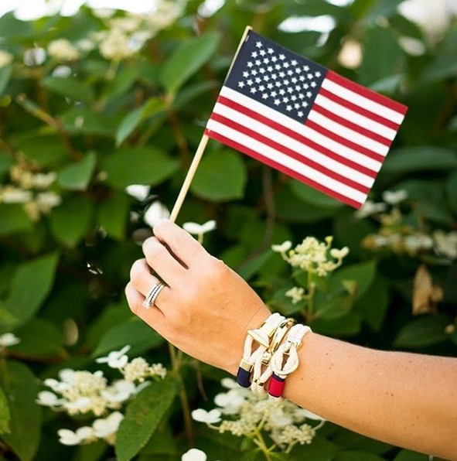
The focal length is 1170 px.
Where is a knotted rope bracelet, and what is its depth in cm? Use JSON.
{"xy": [290, 361], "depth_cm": 83.9}
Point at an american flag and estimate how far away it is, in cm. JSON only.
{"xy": [304, 120], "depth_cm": 100.0}
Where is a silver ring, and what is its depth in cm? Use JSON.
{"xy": [153, 295], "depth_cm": 86.7}
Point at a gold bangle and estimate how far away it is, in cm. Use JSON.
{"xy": [277, 339], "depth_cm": 85.2}
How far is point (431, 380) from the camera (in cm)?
80.9
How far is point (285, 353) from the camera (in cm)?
84.8
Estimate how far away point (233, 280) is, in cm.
85.5
